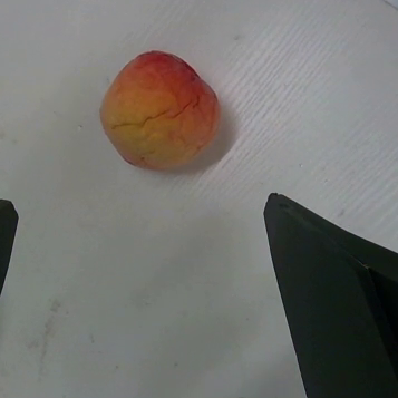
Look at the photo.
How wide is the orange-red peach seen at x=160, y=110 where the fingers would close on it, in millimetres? Just about 61 mm.
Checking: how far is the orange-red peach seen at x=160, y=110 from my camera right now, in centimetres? Roughly 22.1 cm.
